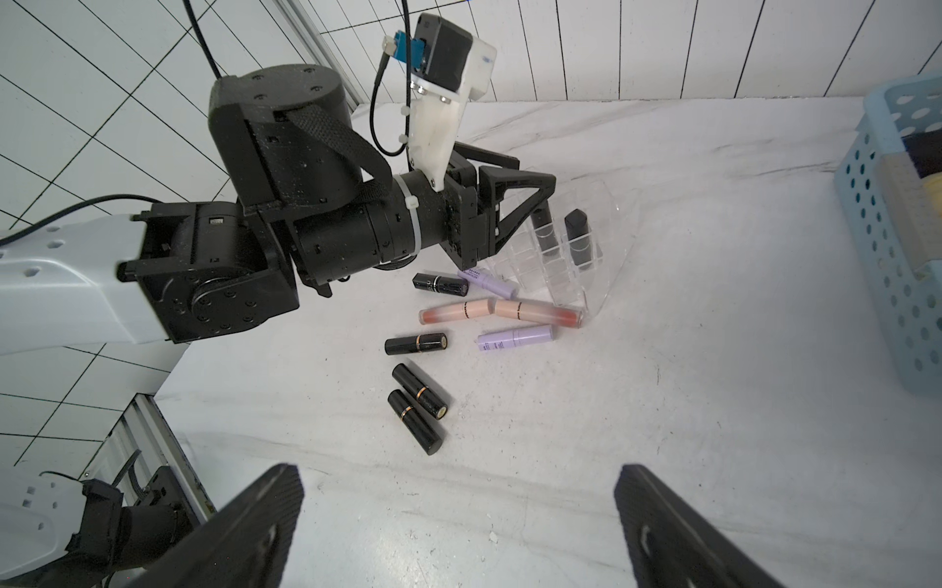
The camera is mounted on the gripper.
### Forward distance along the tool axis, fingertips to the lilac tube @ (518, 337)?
~23.4 cm

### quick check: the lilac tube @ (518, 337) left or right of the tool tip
right

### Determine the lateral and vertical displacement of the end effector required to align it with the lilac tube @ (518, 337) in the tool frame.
6.3 cm to the right and 10.9 cm down

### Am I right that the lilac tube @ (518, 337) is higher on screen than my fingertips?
yes

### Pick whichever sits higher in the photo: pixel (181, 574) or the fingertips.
the fingertips

